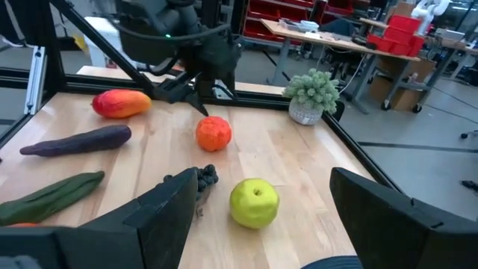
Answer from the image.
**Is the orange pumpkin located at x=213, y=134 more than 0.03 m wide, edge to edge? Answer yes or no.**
Yes.

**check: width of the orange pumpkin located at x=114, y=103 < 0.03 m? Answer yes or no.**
No.

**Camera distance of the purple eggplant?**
The estimated depth of the purple eggplant from the camera is 0.436 m.

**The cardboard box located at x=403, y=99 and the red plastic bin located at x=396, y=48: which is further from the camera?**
Comparing the cardboard box located at x=403, y=99 with the red plastic bin located at x=396, y=48, the object at greater depth is the cardboard box.

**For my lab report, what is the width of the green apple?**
Side to side, the width of the green apple is about 0.071 m.

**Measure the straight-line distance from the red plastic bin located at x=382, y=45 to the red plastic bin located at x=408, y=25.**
Measured in 3D, the distance from the red plastic bin located at x=382, y=45 to the red plastic bin located at x=408, y=25 is 0.293 m.

